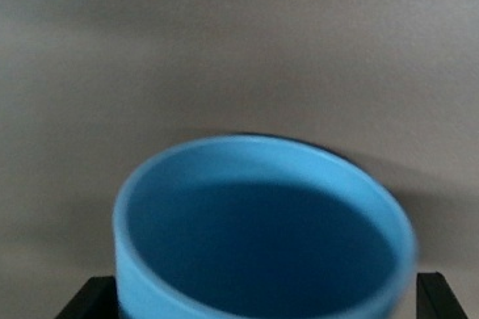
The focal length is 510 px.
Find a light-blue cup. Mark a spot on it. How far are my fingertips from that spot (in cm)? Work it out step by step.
Where the fingertips would meet: pixel (269, 288), depth ≈ 16.4 cm
Light-blue cup: pixel (265, 278), depth ≈ 17.9 cm
Forward = object depth − fingertip depth = 17.9 − 16.4 = 1.5 cm
Right of the fingertips ≈ -0.2 cm
Down from the fingertips ≈ 0.2 cm
Straight-line distance = √(forward² + right² + down²) = √(1.5² + (-0.2)² + 0.2²) = 1.5 cm
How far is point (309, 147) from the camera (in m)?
0.165
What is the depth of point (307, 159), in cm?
16.5
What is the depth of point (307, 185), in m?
0.168
